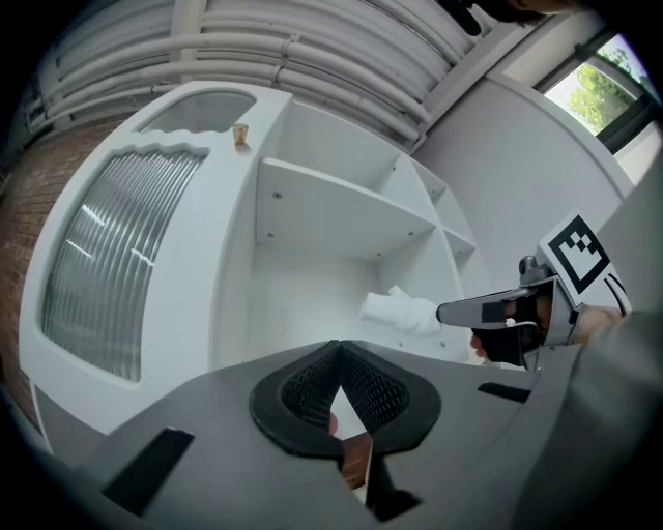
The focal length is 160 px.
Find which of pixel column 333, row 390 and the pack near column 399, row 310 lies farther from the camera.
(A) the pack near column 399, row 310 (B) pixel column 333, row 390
(A)

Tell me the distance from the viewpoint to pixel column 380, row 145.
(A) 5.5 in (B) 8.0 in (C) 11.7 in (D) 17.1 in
(D)

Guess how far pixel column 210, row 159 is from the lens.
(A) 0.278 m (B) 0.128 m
(B)

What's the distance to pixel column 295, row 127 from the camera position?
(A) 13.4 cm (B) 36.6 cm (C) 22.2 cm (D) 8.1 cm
(B)

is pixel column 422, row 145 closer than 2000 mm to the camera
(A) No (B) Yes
(B)

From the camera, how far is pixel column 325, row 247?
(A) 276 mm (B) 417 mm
(B)

